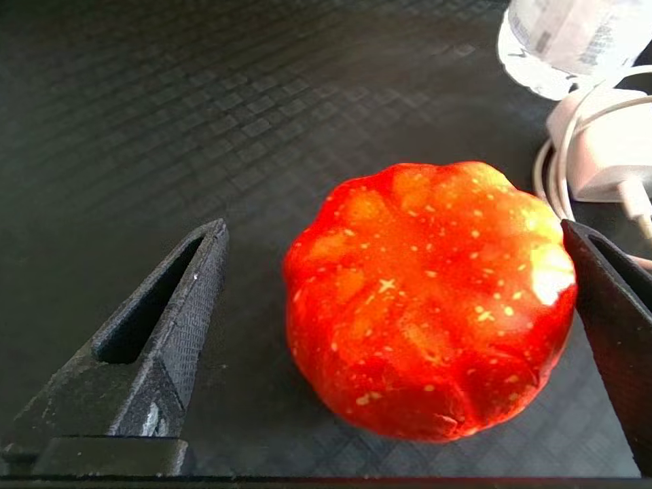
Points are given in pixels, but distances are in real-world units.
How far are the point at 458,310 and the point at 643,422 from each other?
0.135 ft

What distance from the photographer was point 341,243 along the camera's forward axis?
11.3 centimetres

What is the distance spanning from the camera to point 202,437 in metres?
0.14

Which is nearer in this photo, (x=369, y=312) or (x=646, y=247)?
(x=369, y=312)

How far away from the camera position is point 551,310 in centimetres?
9.3

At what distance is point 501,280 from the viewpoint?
9.5 centimetres

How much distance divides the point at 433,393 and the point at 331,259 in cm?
4.1

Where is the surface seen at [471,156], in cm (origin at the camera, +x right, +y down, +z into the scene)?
(6.9, -4.2, 20.3)

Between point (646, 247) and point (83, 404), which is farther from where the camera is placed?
point (646, 247)

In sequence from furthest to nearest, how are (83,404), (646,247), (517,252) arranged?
(646,247), (517,252), (83,404)

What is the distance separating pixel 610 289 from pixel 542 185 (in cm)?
11.4

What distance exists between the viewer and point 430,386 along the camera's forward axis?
0.09 meters

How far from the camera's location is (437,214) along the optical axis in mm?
110

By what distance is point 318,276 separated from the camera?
112 millimetres

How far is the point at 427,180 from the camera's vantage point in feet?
0.38

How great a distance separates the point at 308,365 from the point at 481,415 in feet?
0.14

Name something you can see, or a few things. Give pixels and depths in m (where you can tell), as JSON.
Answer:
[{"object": "ribbed orange-red tomato-like fruit", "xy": [427, 299], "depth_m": 0.098}, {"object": "white charger", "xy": [614, 156]}, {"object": "dark textured mat", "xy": [92, 136]}]

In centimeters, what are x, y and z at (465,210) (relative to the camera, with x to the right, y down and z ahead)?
(3.5, -0.9, 10.7)
